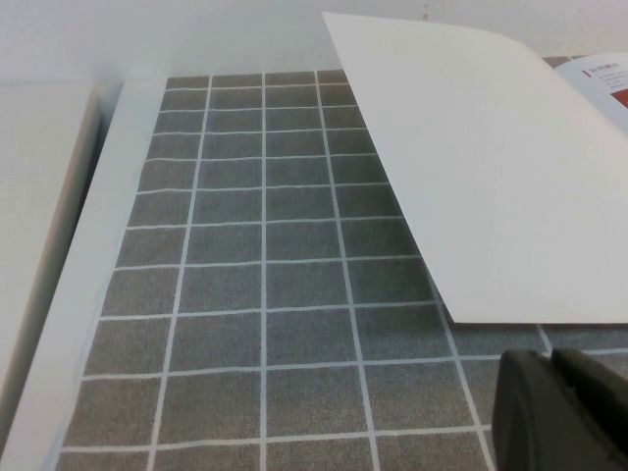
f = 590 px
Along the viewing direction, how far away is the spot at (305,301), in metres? 0.351 metres
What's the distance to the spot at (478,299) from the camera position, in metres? 0.298 metres
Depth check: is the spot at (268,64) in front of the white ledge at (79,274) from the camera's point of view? No
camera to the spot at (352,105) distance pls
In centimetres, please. 55.0 centimetres
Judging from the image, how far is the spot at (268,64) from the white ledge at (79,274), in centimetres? 31.9 centimetres
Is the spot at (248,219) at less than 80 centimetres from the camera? Yes
